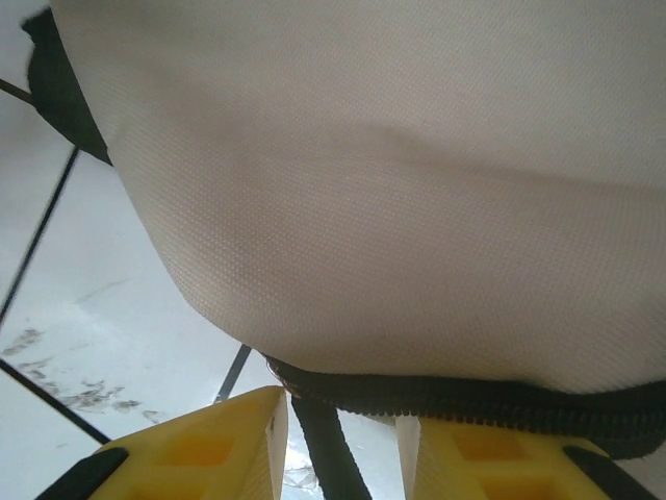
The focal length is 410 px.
> to reach the black strap at pixel x=323, y=447 the gripper should move how much each direction in its frame
[mm] Roughly is fine.
Left by 4 millimeters, down by 1 millimeter, back by 10 millimeters.
